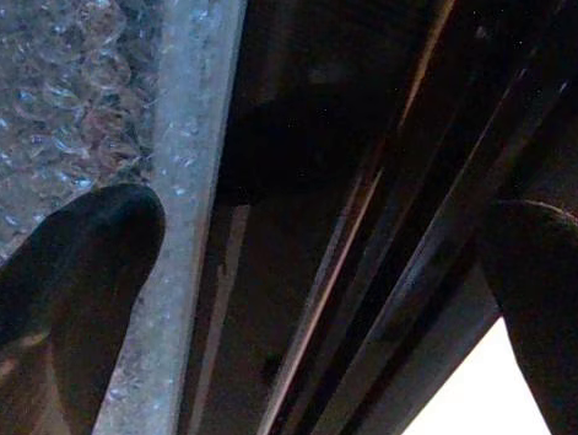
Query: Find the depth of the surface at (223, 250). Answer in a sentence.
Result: From the viewpoint of this photo, the surface at (223, 250) is 14.0 centimetres away.
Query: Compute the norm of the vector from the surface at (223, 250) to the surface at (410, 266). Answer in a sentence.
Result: Taking depth into account, the surface at (223, 250) and the surface at (410, 266) are 5.0 centimetres apart.
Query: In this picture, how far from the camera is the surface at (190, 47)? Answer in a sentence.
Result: The surface at (190, 47) sits 9.1 centimetres from the camera.
